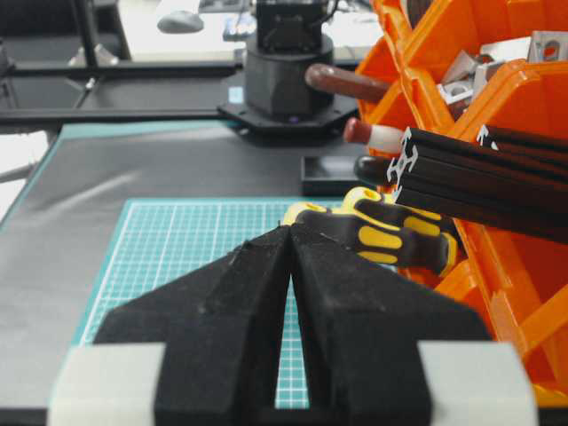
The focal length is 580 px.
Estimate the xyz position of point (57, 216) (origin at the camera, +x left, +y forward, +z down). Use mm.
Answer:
(226, 583, -5)

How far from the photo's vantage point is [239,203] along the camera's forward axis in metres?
0.589

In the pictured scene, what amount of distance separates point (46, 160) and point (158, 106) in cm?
17.9

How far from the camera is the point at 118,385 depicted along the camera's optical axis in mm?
65

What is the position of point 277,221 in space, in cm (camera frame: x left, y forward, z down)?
(0.3, 56.7, 0.0)

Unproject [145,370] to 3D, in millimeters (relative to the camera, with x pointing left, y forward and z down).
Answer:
(16, 67, 17)

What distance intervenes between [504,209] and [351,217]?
115 millimetres

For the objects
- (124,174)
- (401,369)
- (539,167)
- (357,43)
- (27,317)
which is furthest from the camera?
(357,43)

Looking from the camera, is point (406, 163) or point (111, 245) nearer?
point (406, 163)

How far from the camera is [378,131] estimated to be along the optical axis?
405 mm

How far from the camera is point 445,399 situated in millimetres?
64

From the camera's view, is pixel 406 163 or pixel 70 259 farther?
pixel 70 259

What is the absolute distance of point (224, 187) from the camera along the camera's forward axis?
0.618 m

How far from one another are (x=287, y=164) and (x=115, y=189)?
18.9cm

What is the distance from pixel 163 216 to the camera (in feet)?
1.890

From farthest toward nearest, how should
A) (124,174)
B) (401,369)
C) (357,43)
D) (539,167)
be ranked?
1. (357,43)
2. (124,174)
3. (539,167)
4. (401,369)

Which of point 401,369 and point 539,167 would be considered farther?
point 539,167

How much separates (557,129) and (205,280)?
171 millimetres

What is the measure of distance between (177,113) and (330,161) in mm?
235

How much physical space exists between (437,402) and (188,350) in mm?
32

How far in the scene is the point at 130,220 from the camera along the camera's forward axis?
0.574 m

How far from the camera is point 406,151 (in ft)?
0.671

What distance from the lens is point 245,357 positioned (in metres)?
0.076
